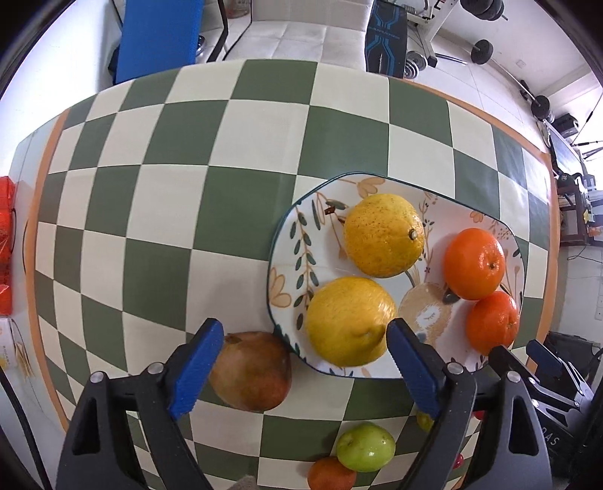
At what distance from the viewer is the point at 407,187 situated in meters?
0.162

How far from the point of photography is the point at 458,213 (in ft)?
0.553

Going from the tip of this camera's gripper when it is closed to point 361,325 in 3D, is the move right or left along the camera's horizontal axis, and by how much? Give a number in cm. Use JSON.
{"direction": "right", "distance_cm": 3.2}

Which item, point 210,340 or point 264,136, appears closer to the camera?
point 210,340

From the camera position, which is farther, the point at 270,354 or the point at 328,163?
the point at 328,163

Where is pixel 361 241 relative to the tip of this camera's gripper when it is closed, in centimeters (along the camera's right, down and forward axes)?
(3.5, -4.4, 0.5)

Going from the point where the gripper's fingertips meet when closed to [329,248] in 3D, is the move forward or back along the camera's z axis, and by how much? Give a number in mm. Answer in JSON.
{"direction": "forward", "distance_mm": 47}

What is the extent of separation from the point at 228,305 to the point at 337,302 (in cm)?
9.9

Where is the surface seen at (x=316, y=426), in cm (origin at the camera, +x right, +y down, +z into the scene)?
(1.3, 17.2, 18.8)

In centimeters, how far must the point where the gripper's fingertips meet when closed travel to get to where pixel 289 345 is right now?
4.1

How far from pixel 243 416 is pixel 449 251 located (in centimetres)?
24.3

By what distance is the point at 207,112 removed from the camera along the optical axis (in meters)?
0.179

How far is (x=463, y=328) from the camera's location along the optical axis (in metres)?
0.184

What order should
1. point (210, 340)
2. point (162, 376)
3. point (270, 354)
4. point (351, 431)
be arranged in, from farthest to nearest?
1. point (351, 431)
2. point (270, 354)
3. point (210, 340)
4. point (162, 376)

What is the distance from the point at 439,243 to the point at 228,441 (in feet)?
0.971

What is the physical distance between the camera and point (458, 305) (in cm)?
18.6

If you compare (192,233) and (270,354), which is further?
(192,233)

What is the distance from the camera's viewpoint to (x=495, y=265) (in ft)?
0.453

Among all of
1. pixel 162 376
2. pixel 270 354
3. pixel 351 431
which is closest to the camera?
pixel 162 376

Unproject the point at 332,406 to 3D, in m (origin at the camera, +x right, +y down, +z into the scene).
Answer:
(0.028, 0.144, 0.188)

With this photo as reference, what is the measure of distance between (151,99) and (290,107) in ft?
0.545

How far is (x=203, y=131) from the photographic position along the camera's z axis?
17.9 cm

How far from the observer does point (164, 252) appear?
179 millimetres

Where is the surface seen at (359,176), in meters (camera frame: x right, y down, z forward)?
(0.041, -0.059, 0.160)

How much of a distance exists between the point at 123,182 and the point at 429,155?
31.2 cm

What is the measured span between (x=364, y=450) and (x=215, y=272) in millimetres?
207

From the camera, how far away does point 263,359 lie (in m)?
0.135
